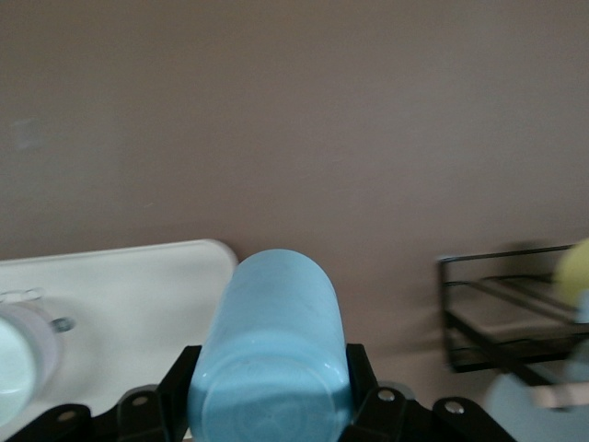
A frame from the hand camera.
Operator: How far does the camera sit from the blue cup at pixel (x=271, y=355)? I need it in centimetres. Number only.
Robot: 12.5
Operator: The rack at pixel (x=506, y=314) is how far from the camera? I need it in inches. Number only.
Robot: 15.9
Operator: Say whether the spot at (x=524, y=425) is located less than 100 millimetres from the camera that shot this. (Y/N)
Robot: N
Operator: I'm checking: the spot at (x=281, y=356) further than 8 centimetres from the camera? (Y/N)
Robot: Y
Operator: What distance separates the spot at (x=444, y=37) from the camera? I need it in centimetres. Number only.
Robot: 37.8
